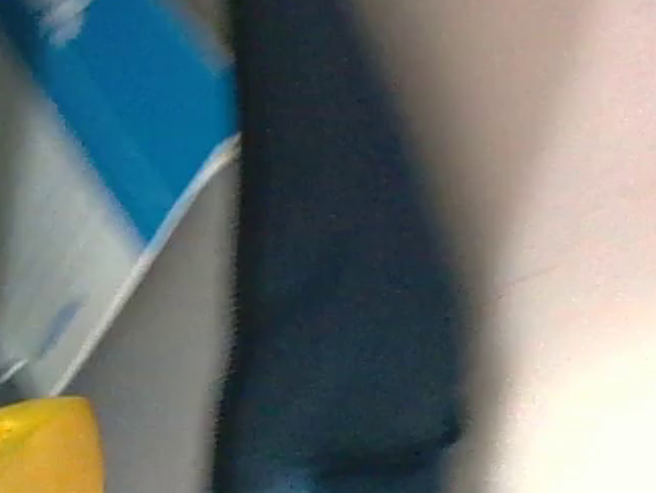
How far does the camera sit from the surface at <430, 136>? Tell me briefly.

It's 217 mm away.

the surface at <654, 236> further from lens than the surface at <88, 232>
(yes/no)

No.

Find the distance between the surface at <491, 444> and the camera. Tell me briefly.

The camera is 219 mm from the surface at <491, 444>.

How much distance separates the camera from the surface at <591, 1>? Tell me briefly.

The surface at <591, 1> sits about 182 mm away.

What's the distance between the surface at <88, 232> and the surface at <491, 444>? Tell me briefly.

Best guess: 122 mm.

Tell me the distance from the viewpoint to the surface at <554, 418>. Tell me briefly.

Maybe 206 mm.

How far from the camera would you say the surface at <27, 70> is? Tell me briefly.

Approximately 223 mm.

